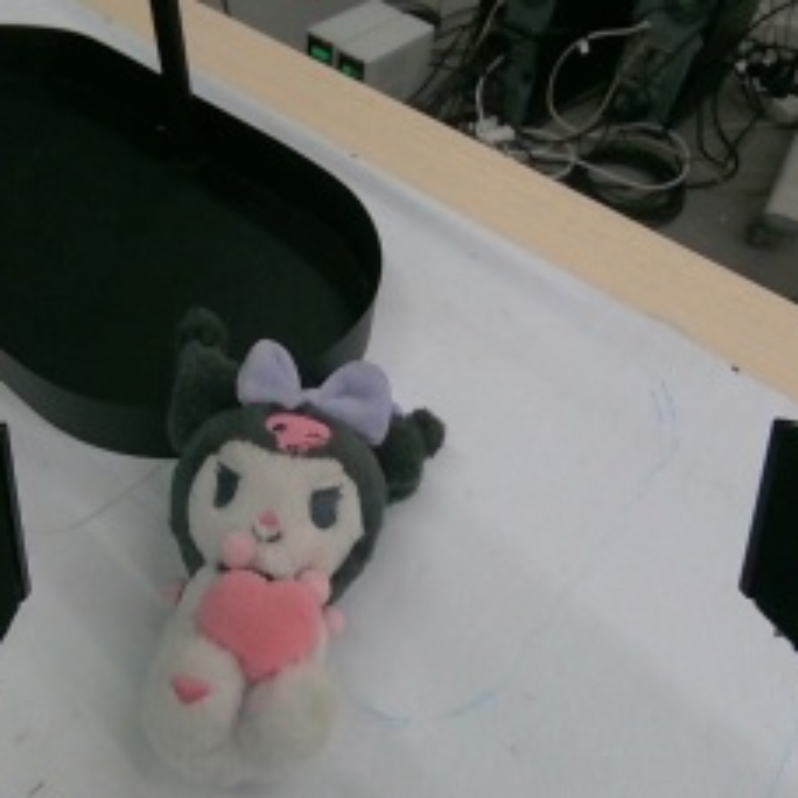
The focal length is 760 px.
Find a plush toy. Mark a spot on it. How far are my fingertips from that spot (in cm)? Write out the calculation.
Where the fingertips would meet: at (360, 463), depth ~ 11.2 cm
Plush toy: at (299, 460), depth ~ 20.4 cm
Ahead = object depth - fingertip depth = 20.4 - 11.2 = 9.2 cm
Right of the fingertips ~ -0.9 cm
Down from the fingertips ~ 0.4 cm
Straight-line distance = sqrt(ahead**2 + right**2 + down**2) = sqrt(9.2**2 + (-0.9)**2 + 0.4**2) = 9.3 cm
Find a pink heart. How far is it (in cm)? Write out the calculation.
Pixel: (257, 614)
Edge pixels: (223, 574), (302, 654)
Size in the image = sqrt((302 - 223)**2 + (654 - 574)**2) = 112 px
True size ~ 2.7 cm
Distance = focal length * true size / size in the image = 760 * 2.7 / 112 = 18.3 cm
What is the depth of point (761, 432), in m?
0.282
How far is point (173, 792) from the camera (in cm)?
20.4
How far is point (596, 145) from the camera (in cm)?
148.8
